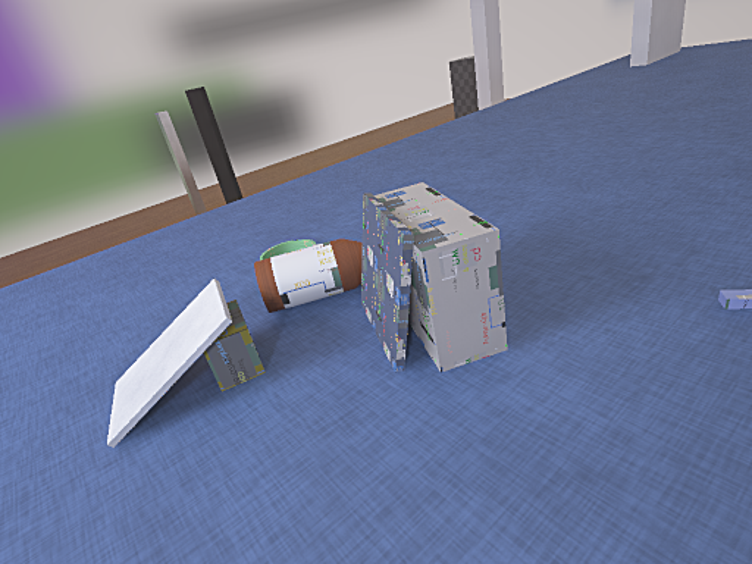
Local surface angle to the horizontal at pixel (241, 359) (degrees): 90°
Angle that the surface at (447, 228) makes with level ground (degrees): 0°
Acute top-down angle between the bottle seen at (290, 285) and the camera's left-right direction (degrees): 13°
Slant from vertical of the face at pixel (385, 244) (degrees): 13°
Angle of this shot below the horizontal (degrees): 27°
